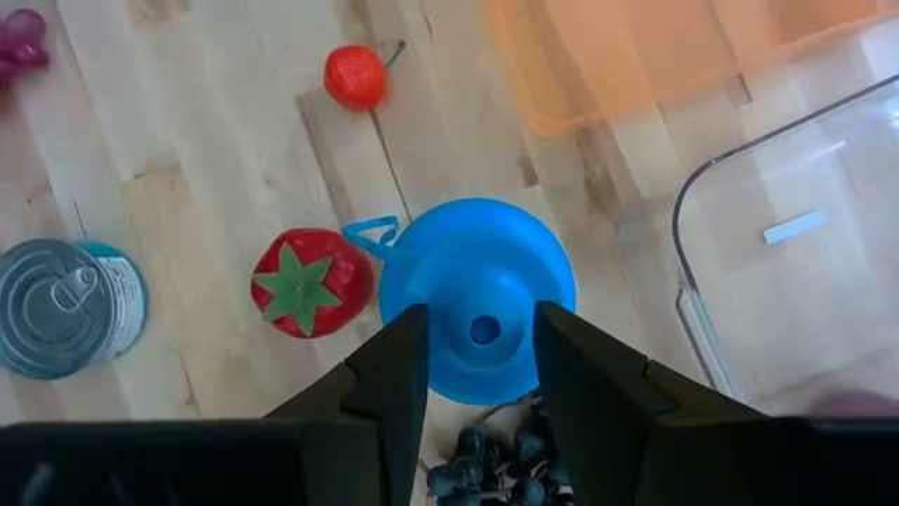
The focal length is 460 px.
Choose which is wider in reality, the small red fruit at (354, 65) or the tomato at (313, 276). the tomato
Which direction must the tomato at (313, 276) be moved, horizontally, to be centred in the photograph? right
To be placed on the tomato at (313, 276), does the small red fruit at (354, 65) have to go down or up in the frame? down
